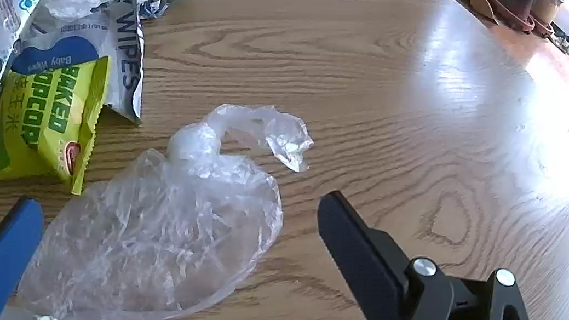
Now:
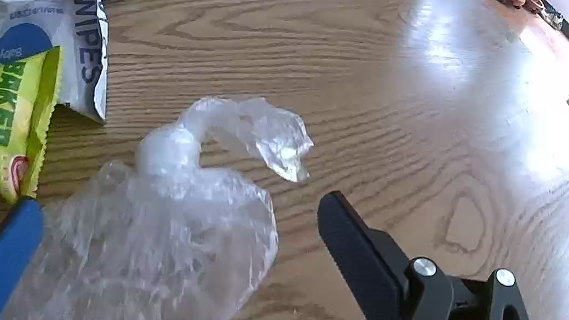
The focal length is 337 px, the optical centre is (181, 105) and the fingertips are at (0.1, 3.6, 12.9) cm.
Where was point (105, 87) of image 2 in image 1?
[141, 94]
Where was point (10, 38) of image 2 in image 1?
[60, 48]
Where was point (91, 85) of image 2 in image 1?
[130, 91]
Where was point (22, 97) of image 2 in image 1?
[76, 95]
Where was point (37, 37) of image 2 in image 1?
[85, 48]
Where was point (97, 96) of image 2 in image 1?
[135, 101]
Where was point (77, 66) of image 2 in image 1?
[119, 74]
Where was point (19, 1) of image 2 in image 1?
[68, 17]
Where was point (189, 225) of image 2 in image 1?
[211, 201]
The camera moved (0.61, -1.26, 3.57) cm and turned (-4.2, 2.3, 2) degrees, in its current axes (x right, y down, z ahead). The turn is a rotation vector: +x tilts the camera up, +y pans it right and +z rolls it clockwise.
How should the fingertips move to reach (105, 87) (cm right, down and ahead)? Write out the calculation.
Same point in image 1: (141, 94)
Lens distortion: small
Without the rotation = (141, 94) rotated by (4.2, -2.3, -2) degrees = (126, 71)
Shift in x = 126 − 105 = 21 px
Pixels from centre = 126 − 181 = -55 px
Depth = (focal length × move right − pixels from centre × move ahead) ÷ shift = (337 × 0.61 − (-55) × 3.57) ÷ 21 = (205.57 − (-196.35)) ÷ 21 = 401.92 ÷ 21 = 19.1 cm
Right of the camera = (x − centre x) × depth ÷ focal length = (105 − 181) × 19.1 ÷ 337 = -4.3 cm
Down from the camera = (y − centre y) × depth ÷ focal length = (87 − 105) × 19.1 ÷ 337 = -1.0 cm
Offset = (right, down, depth) − fingertips = (-4.3, -1.0, 19.1) − (0.1, 3.6, 12.9) = (-4.4, -4.6, 6.2) cm
Is that point where the fingertips would close? no
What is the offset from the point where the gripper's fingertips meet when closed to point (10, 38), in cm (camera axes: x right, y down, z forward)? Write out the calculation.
Same point in image 1: (60, 48)
Lens distortion: too large to triangulate
Depth by eye ≈ 16.8 cm
Right of the camera ≈ -9.5 cm
Down from the camera ≈ -3.7 cm
Offset = (right, down, depth) − fingertips = (-9.5, -3.7, 16.8) − (0.1, 3.6, 12.9) = (-9.6, -7.3, 3.9) cm
Is that point where the fingertips would close? no
